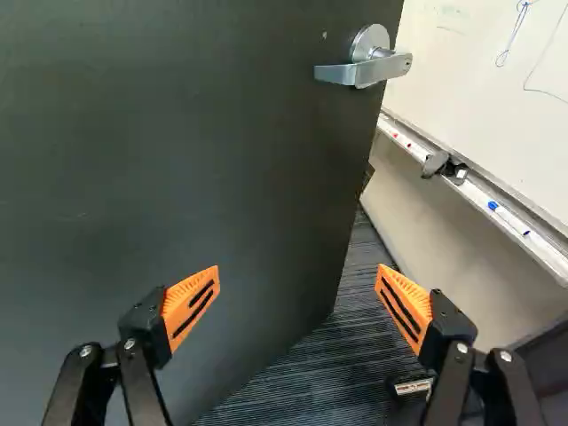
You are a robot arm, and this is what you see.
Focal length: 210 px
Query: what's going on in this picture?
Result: a gripper with two orange-tipped fingers is in front of a dark door with a silver lever handle, next to a whiteboard with a marker ledge.
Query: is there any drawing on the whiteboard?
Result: yes, there are some thin marker lines on it.
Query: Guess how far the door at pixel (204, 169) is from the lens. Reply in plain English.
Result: I'd estimate 26.9 cm.
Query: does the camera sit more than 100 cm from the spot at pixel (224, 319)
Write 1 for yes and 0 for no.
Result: 0
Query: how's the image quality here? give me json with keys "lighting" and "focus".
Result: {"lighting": "adequate indoor light, with the left side darker", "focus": "mostly clear, slightly soft"}
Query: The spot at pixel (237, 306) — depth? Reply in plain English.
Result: Somewhere near 49.4 cm.
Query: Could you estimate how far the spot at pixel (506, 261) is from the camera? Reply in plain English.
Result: Somewhere near 67.5 cm.
